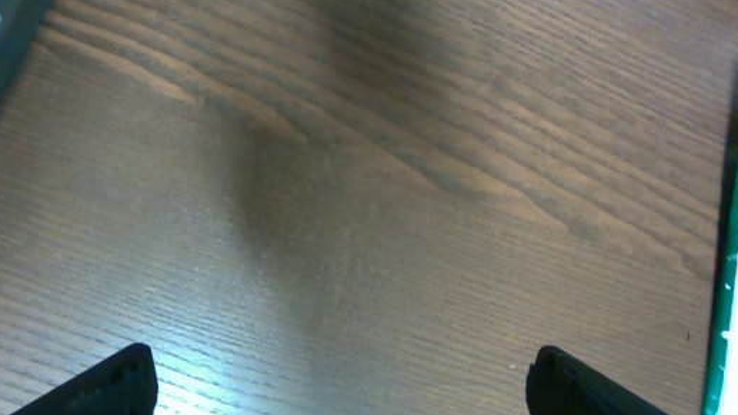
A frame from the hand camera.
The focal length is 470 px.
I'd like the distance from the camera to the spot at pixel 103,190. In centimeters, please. Looks like 22.3 cm.
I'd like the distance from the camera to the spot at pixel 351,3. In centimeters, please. Looks like 26.2 cm.
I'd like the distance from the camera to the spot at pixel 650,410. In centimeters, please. Looks like 6.9 cm.
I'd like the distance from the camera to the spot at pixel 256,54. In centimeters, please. Looks like 24.7 cm.
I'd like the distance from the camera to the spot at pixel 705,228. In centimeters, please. Looks like 30.3 cm.
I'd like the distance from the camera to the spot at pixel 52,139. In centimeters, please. Looks like 22.0 cm.
